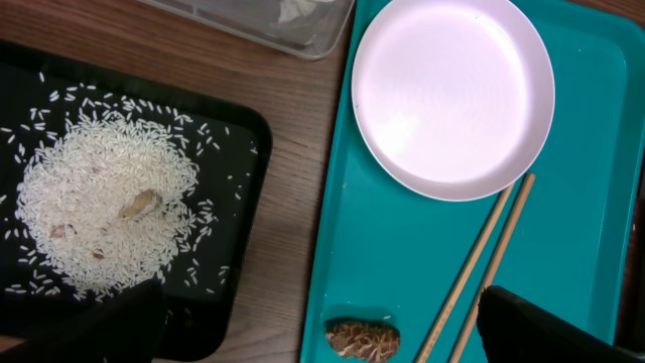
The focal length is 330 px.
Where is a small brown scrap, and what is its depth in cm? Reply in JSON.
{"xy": [366, 341], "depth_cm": 26.2}
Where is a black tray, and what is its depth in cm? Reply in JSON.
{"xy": [198, 321], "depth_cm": 26.4}
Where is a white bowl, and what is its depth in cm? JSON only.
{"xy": [454, 85], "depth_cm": 29.4}
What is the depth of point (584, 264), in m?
0.324
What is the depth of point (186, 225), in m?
0.261
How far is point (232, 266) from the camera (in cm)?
26.8
